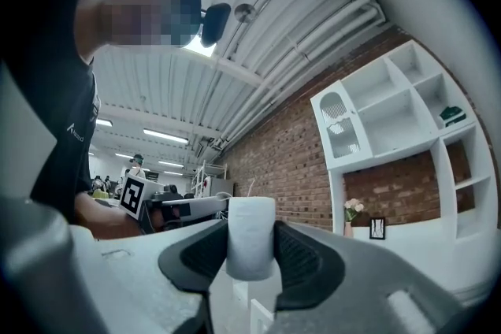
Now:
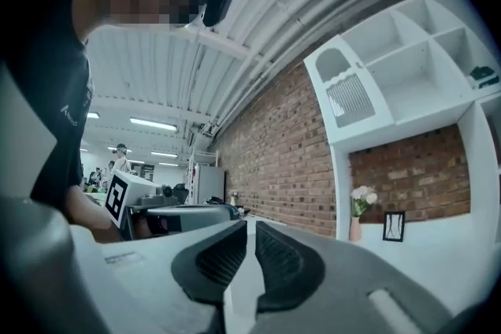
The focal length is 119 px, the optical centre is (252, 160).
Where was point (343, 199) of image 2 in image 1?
[338, 209]
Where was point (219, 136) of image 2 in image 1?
[227, 150]
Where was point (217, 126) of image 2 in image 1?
[226, 141]
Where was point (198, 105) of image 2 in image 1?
[209, 122]
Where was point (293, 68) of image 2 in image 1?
[299, 96]
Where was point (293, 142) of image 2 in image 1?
[299, 162]
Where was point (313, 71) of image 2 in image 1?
[318, 110]
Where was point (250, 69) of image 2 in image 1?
[262, 95]
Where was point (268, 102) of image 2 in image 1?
[276, 124]
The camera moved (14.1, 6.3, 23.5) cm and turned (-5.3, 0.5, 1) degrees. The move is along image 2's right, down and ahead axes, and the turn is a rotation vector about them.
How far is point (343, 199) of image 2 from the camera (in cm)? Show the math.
In image 1: (338, 209)
Lens distortion: too large to triangulate
Estimated depth ≈ 50.1 cm
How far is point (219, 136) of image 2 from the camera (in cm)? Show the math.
In image 1: (227, 150)
Lens distortion: small
With the camera's turn undone = (227, 150) rotated by (5.3, -0.5, -1) degrees = (225, 139)
Shift in x = 225 - 219 = 6 px, too small to triangulate
Estimated depth ≈ 338.4 cm
